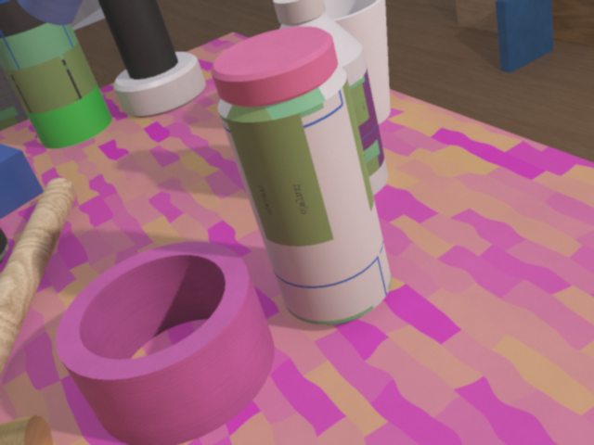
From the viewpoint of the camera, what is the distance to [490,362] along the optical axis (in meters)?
0.308

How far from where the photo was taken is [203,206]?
0.496 metres

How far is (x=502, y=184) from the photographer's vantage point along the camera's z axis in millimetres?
423

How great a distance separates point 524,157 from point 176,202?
10.09 inches

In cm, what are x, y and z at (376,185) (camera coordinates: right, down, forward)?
(5.4, -2.5, 45.0)

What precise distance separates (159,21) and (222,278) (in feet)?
1.285

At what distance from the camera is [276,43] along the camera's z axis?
30.1 cm

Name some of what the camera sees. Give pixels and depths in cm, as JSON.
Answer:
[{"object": "jar", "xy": [304, 171], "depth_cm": 29.6}]

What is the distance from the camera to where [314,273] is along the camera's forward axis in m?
0.329

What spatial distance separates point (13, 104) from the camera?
2790 millimetres

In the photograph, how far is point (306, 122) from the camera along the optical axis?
0.933ft

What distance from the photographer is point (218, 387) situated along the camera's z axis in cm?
30.7

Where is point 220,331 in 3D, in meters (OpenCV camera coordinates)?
(-0.035, 0.049, 0.299)

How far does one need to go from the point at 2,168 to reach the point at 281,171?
355 mm

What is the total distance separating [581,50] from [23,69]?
2.251 meters

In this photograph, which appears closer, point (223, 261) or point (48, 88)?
point (223, 261)

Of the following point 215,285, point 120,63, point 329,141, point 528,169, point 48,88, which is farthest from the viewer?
point 120,63

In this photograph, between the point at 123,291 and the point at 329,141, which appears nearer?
the point at 329,141
